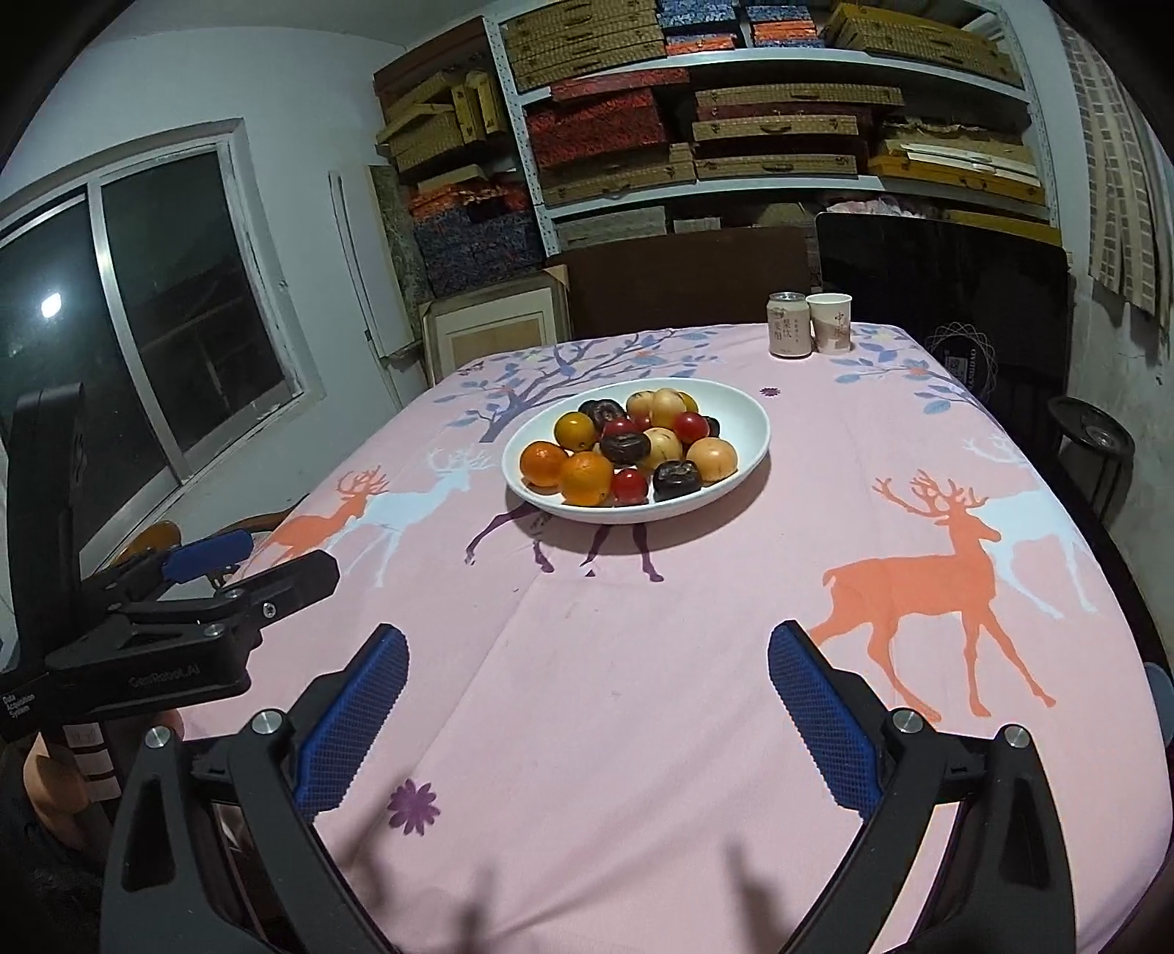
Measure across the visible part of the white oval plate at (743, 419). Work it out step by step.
Real span ≈ 24.9 cm
Edges: (503, 471), (769, 431)
Span in the image = sqrt((769 - 503)^2 + (471 - 431)^2) = 269 px
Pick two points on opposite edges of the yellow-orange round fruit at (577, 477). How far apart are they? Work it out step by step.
Real span ≈ 4.1 cm
Edges: (560, 475), (610, 481)
Span in the image = sqrt((610 - 560)^2 + (481 - 475)^2) = 50 px
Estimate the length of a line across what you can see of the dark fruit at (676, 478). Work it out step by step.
Real span ≈ 3.9 cm
Edges: (652, 483), (700, 474)
Span in the image = sqrt((700 - 652)^2 + (483 - 474)^2) = 49 px
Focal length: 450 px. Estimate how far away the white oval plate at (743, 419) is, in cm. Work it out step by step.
Depth = focal length * real span / span in the image = 450 * 24.9 / 269 = 41.7 cm
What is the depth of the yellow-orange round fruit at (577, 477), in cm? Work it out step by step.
Depth = focal length * real span / span in the image = 450 * 4.1 / 50 = 36.9 cm
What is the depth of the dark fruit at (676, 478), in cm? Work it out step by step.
Depth = focal length * real span / span in the image = 450 * 3.9 / 49 = 35.8 cm
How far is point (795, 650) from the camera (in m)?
0.09
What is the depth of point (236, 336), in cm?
111.4
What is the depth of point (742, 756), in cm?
19.1
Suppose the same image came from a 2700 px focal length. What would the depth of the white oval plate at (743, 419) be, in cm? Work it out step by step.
Depth = focal length * real span / span in the image = 2700 * 24.9 / 269 = 249.9 cm
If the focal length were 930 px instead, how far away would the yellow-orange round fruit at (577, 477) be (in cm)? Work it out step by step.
Depth = focal length * real span / span in the image = 930 * 4.1 / 50 = 76.3 cm
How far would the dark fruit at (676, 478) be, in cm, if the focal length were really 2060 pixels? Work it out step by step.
Depth = focal length * real span / span in the image = 2060 * 3.9 / 49 = 164.0 cm
